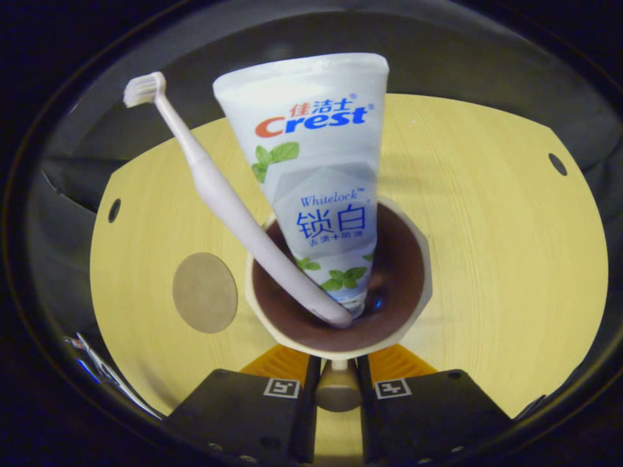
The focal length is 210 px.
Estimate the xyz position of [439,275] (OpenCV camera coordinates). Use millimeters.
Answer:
(121, 45, 167)

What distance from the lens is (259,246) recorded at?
3.06 inches

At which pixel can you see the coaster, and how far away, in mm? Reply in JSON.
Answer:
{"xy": [204, 292], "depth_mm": 199}

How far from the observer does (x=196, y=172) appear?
68mm

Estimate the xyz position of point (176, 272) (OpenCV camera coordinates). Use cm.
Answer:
(-16.8, 5.2, 21.4)

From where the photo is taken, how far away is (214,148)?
27.5 cm

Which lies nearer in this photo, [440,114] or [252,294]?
[252,294]

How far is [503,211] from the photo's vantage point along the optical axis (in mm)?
171

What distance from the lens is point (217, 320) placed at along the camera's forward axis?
187mm

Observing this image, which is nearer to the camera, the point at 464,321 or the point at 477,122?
the point at 464,321

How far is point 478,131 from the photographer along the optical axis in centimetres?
21.3

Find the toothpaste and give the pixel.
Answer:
(317,175)

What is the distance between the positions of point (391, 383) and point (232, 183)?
0.264 meters

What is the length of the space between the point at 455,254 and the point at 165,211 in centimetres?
37.1

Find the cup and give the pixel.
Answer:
(402, 305)

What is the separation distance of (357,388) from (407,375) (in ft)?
0.075

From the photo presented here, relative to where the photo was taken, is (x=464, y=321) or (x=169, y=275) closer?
(x=464, y=321)

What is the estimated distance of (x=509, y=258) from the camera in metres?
0.153

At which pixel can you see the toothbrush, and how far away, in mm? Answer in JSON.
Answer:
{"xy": [213, 188], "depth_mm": 68}

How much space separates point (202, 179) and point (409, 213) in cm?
18.9

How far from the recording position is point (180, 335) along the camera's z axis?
18.8cm
